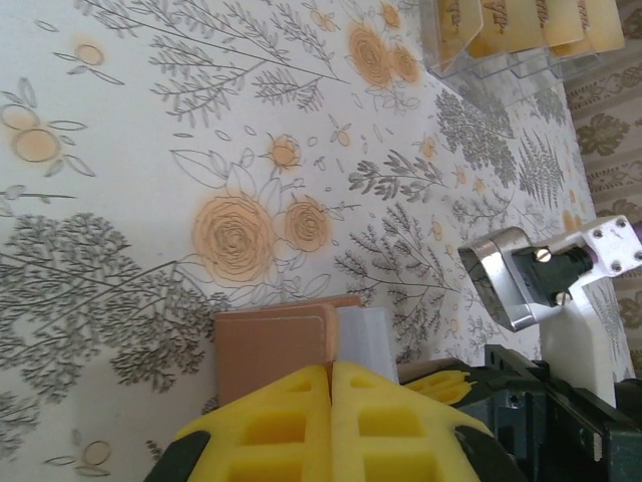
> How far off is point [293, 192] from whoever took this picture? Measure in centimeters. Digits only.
19.9
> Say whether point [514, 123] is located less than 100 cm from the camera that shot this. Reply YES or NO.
YES
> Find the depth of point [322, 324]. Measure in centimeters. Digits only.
10.7
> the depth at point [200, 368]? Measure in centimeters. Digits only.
15.1
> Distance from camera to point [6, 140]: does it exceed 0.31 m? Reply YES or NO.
NO
